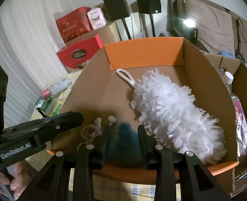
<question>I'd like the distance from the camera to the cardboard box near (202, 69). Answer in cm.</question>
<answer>16.0</answer>
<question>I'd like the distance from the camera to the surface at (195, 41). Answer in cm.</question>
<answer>39.7</answer>
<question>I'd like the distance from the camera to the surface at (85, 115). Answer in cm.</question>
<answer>20.0</answer>
